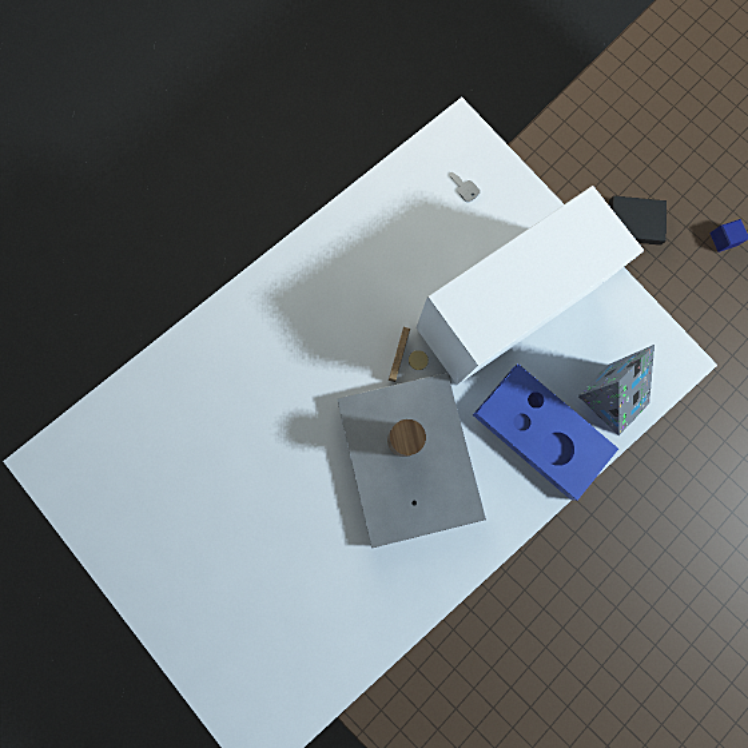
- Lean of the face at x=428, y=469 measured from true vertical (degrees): 90°
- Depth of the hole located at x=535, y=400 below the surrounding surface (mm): 21 mm
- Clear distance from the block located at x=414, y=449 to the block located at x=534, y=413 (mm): 18 mm
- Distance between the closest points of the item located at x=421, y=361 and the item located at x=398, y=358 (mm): 7 mm
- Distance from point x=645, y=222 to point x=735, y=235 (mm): 97 mm
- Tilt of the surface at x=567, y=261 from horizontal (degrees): 0°
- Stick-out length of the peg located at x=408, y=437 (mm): 62 mm
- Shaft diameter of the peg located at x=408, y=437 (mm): 34 mm
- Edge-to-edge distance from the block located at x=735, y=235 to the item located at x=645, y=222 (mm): 56 mm
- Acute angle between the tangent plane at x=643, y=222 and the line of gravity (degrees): 90°
